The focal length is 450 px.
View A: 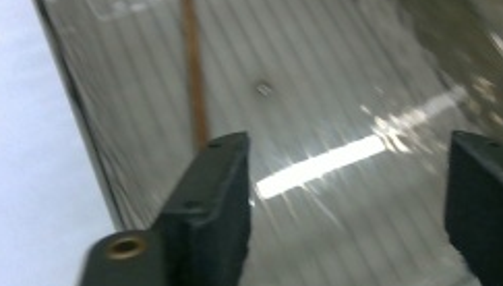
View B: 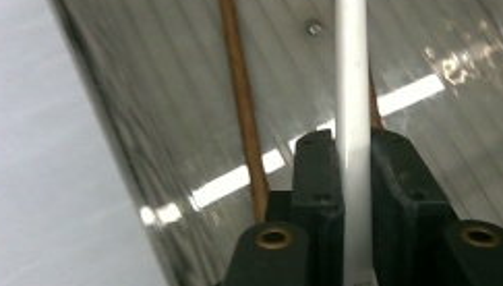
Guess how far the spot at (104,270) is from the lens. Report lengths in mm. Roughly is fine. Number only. 172
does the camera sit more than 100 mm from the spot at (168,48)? Yes
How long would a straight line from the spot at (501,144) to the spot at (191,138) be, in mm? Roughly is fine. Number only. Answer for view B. 124
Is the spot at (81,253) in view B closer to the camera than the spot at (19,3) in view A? Yes
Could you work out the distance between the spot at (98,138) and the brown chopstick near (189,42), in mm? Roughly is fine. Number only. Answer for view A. 68
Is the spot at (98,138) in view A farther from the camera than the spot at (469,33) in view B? Yes
